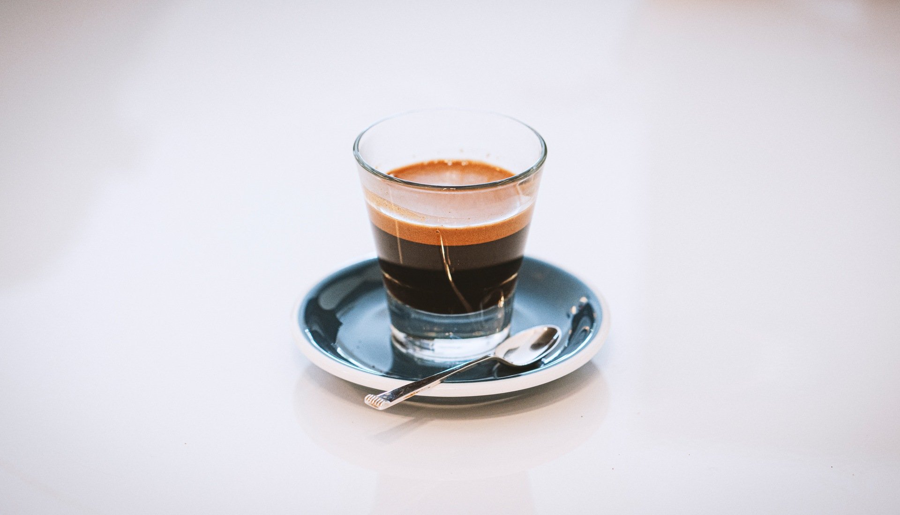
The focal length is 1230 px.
(1) How long would the glass rim at <450, 187> be if I held it up to a ruler, in cm? Format: JSON
Solution: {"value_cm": 8.2}
(2) What's the glass cup at <450, 224>'s width, in cm? Format: JSON
Solution: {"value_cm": 6.9}
(3) From the camera, how far is the glass rim at <450, 187>, in cm? Format: JSON
Solution: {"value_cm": 50.5}
(4) How long is it, the saucer at <378, 365>, in cm? Format: JSON
Solution: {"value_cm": 14.3}
(5) Compute the depth of the glass cup at <450, 224> in camera coordinates. (Unit: cm) Format: JSON
Solution: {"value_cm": 52.0}
